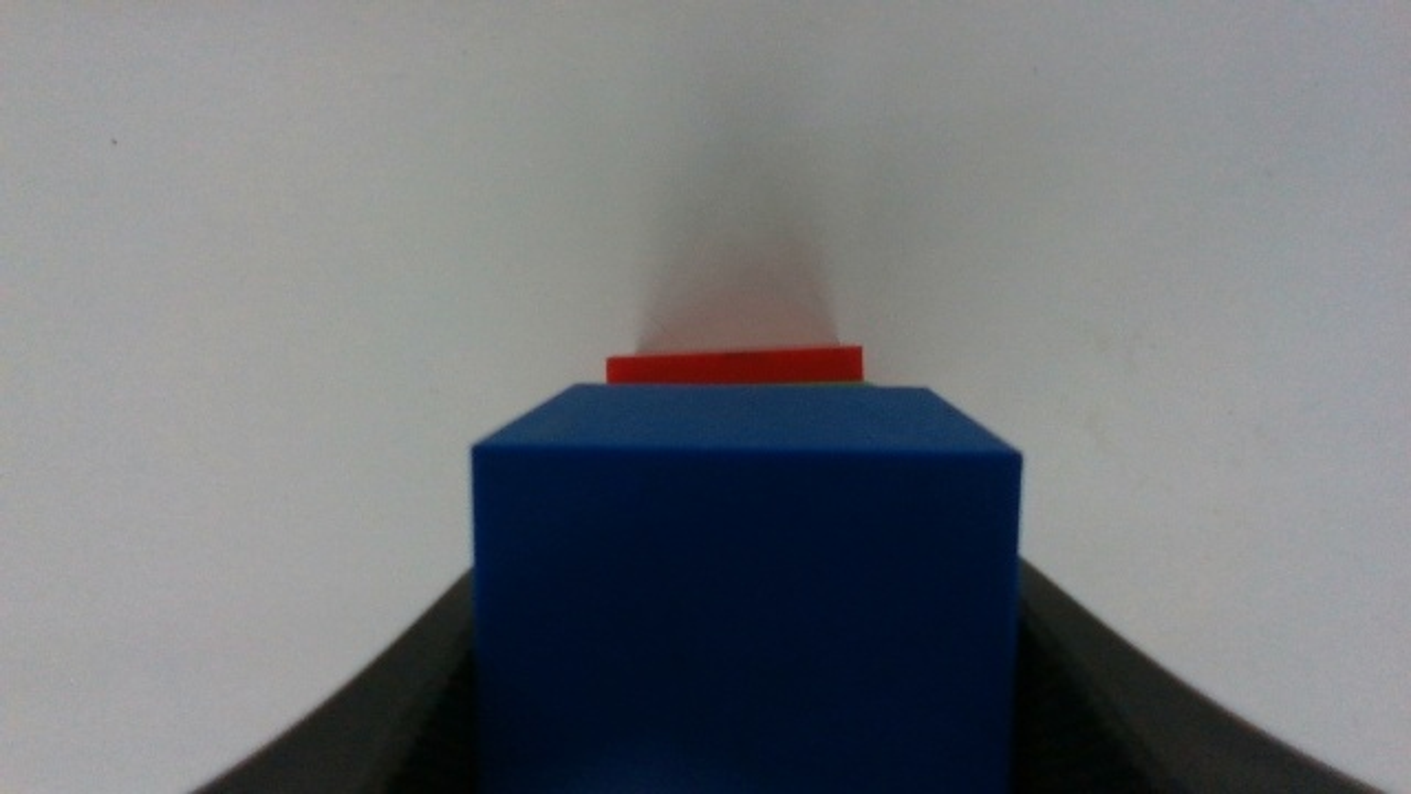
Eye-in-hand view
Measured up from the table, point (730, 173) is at 0 inches.
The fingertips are 4 inches off the table.
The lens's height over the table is 9 inches.
